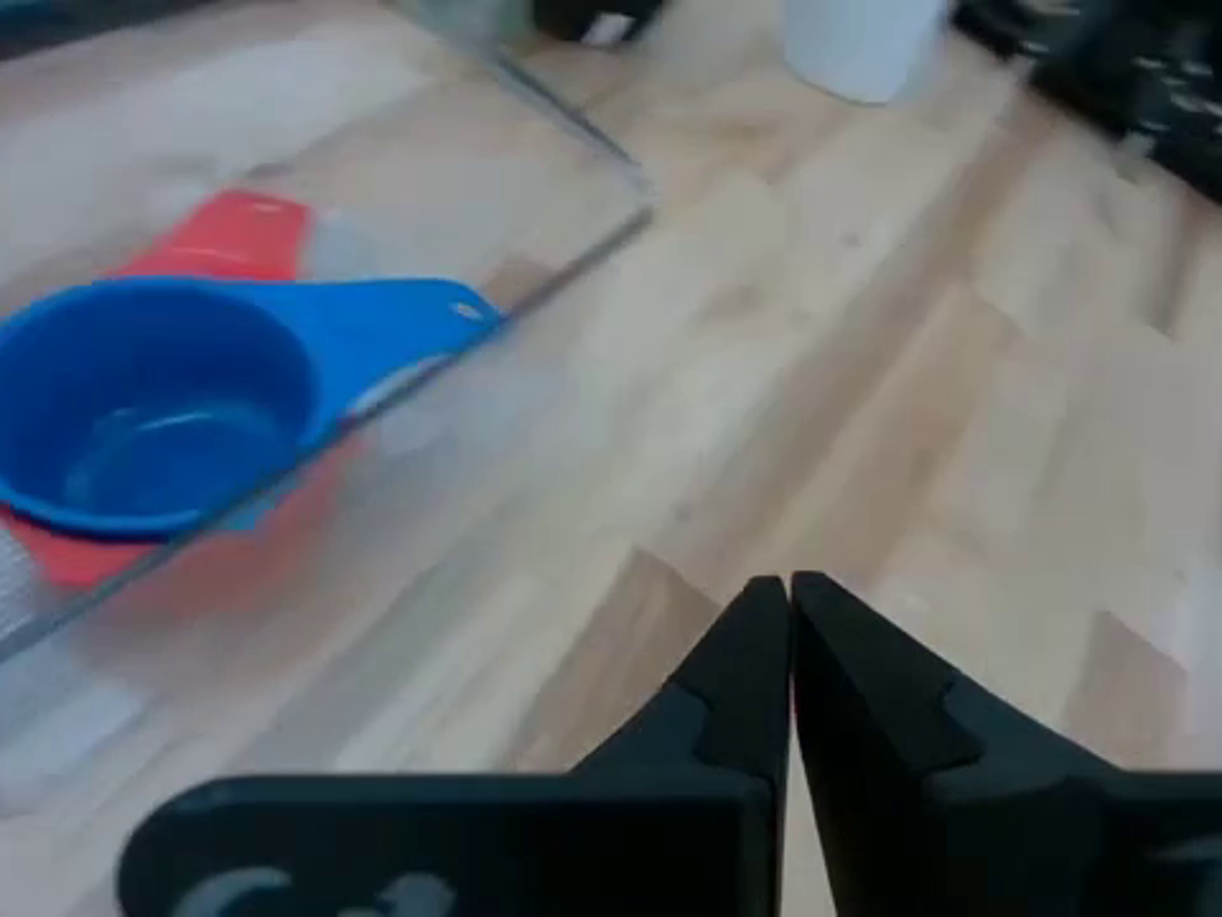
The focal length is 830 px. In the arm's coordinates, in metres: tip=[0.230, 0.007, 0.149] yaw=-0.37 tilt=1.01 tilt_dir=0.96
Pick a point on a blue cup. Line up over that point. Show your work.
Blue cup: pixel (156, 385)
Spot straight below the gripper: (546, 846)
Offset right in the picture ≈ -0.136 m
Offset up in the picture ≈ 0.116 m
Picture right, in the arm's axes = (cos(yaw), sin(yaw)) = (cos(-0.37), sin(-0.37)) = (0.932, -0.362)
Picture up, in the arm's axes = (-sin(yaw), cos(yaw)) = (0.362, 0.932)
Move = offset right · picture right + offset up · picture up = -0.136 · (0.932, -0.362) + 0.116 · (0.362, 0.932) = (-0.085, 0.157) m
Goal = tip + move = (0.230, 0.007) + (-0.085, 0.157) = (0.145, 0.164) m
Length of the move = √((-0.085)² + 0.157²) = 0.179 m
Already lined up (within 0.02 m)? 0.179 ≥ 0.02, so no
